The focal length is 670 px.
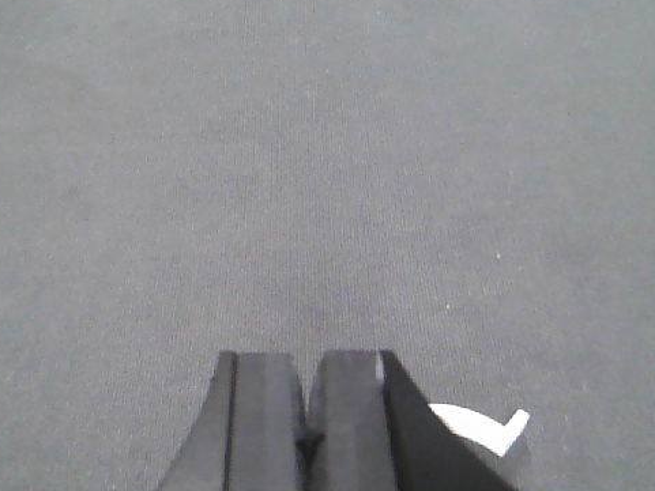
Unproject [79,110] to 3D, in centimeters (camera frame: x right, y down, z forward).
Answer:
(-22.0, -12.0, 59.3)

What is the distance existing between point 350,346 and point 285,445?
33.5 cm

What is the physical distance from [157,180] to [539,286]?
0.295 m

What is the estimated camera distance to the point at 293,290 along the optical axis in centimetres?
45.6

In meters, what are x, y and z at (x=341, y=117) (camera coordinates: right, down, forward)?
(0.012, -0.108, 0.564)

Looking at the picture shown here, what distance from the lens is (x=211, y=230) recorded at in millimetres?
494

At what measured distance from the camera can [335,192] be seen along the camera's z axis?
0.510 meters

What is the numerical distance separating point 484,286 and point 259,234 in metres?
0.161

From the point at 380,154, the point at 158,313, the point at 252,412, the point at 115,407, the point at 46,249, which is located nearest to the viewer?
the point at 252,412

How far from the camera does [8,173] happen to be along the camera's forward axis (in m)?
0.545

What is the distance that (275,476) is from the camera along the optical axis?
0.088 meters

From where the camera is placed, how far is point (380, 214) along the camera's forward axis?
0.493 m

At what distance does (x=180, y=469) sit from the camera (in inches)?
3.57

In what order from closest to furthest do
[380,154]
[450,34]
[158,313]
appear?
[158,313], [380,154], [450,34]

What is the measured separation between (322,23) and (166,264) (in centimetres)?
31.0

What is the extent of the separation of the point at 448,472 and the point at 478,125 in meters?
0.488

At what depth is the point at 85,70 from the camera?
631 mm

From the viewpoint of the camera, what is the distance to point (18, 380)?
425 millimetres

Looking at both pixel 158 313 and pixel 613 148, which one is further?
pixel 613 148

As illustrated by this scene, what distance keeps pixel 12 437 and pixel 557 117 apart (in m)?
0.450

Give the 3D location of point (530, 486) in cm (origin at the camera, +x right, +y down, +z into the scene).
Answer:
(10.6, 12.6, 36.7)

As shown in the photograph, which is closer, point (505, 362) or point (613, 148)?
point (505, 362)

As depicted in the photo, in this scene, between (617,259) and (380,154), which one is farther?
(380,154)
